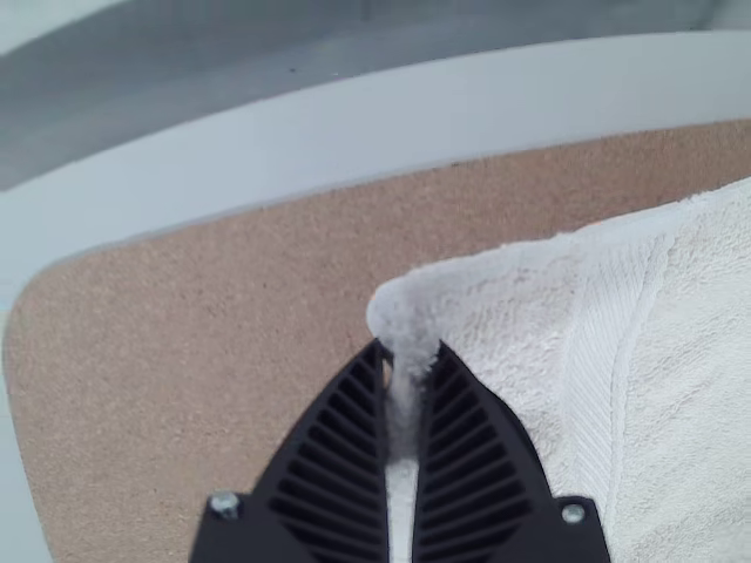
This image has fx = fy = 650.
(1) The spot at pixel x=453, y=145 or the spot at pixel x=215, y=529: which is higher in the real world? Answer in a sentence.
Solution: It's the spot at pixel x=215, y=529.
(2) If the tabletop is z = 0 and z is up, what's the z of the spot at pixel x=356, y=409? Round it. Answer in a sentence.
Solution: It's 15 cm up.
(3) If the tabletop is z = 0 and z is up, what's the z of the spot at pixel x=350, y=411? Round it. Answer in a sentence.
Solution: It's 15 cm up.
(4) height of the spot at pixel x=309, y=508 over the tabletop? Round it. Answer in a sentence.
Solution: Its height is 17 cm.
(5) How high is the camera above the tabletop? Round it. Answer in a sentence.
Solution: It's 25 cm up.
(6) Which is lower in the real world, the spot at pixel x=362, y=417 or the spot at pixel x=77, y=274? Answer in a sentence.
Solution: The spot at pixel x=77, y=274 is lower.
